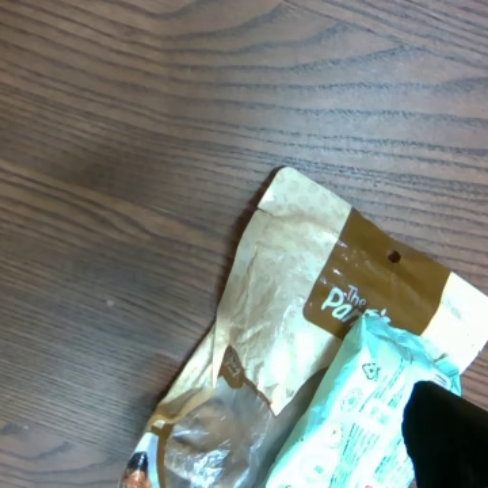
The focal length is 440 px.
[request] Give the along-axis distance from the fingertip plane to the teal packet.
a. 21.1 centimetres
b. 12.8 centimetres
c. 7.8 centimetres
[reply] c
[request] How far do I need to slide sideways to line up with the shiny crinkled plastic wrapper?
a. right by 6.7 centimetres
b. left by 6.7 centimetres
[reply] a
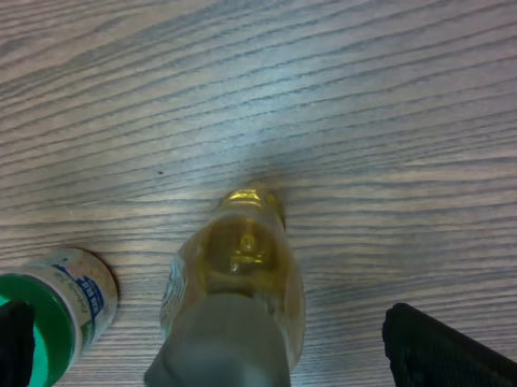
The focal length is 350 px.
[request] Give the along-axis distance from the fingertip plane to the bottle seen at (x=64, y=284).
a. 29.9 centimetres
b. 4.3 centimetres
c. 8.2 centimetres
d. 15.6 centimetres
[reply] c
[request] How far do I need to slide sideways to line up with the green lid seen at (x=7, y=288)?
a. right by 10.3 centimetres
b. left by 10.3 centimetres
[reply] b
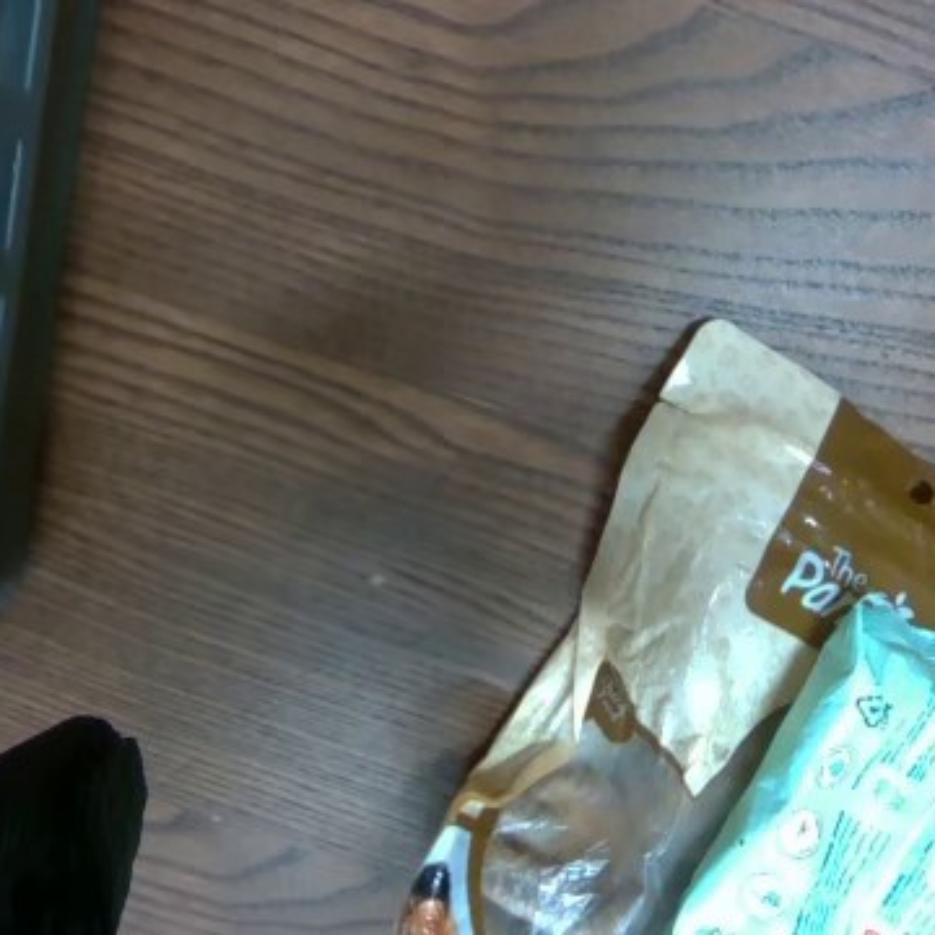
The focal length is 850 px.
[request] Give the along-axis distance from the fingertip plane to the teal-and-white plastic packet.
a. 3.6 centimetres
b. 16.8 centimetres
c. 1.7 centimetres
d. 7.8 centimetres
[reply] d
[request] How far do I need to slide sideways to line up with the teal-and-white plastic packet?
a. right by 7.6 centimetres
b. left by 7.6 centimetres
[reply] a
